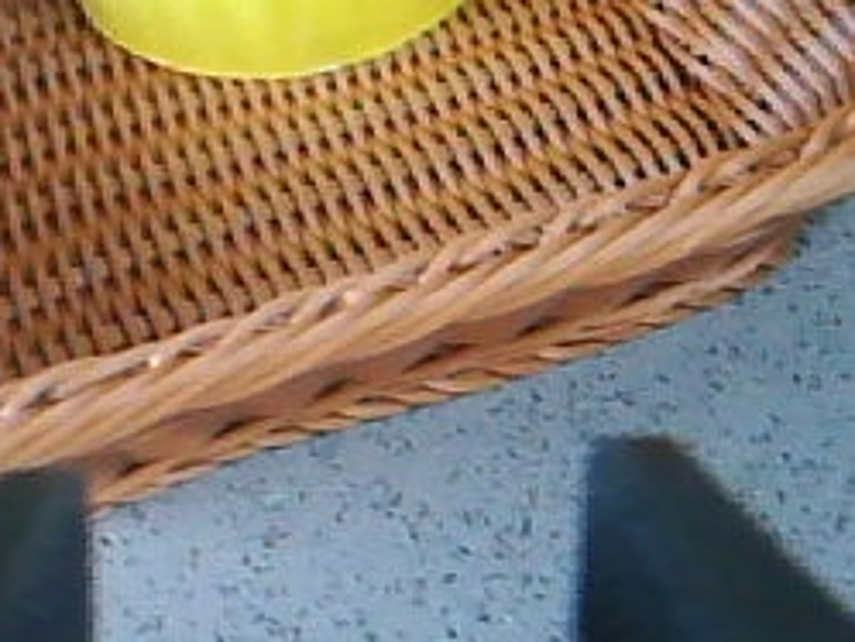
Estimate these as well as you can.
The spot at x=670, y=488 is 18.5 cm above the table.
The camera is 27.7 cm above the table.
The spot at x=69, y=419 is 6.8 cm above the table.
